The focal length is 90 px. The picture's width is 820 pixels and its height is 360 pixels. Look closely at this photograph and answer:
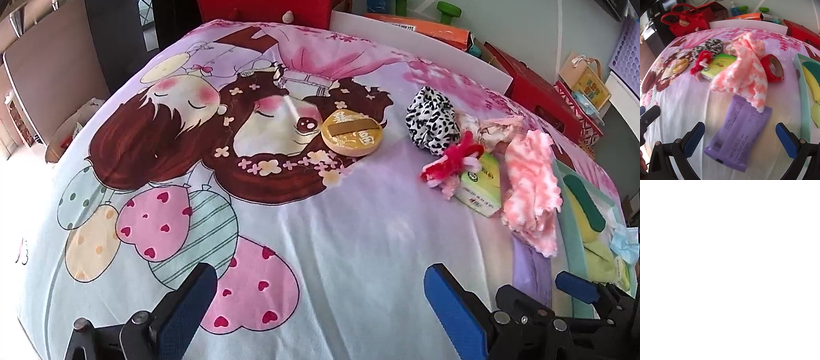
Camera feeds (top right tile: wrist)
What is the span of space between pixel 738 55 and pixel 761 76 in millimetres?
40

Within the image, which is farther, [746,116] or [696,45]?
[696,45]

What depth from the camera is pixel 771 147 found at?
8.9 cm

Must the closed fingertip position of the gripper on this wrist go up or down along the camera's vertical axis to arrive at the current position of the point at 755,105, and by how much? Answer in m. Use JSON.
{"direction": "up", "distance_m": 0.028}

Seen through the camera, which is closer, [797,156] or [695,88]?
[797,156]

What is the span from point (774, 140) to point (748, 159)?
0.046 metres

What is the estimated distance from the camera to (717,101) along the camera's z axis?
138mm

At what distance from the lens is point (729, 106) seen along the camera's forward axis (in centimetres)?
12.1

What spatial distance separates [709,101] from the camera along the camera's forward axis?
0.141 m

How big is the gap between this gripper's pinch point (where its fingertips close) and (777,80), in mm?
90

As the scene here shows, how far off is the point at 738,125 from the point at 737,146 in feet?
0.085

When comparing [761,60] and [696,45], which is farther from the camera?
[696,45]

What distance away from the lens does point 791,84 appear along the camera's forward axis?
136mm

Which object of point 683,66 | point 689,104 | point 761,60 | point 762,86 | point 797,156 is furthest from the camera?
point 683,66

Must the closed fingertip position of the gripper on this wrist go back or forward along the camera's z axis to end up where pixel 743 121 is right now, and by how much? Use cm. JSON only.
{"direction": "back", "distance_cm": 2.4}

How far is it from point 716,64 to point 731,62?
0.029 metres

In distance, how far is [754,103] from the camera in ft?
0.346

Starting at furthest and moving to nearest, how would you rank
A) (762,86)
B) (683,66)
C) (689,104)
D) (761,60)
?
(683,66) > (689,104) > (761,60) > (762,86)

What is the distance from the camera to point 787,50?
197mm

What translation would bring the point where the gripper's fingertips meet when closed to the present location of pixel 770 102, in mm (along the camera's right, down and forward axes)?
(49, -28, 0)

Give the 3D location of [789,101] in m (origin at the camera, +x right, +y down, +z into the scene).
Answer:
(0.101, 0.018, 0.120)

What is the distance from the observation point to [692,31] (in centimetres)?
40.8

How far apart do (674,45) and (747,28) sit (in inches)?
13.73

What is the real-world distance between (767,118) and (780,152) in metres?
0.059

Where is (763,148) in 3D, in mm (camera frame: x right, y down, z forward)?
(45, 81, 91)

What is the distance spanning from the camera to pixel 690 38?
0.323m

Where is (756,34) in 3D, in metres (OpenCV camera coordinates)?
(0.090, -0.216, 0.262)
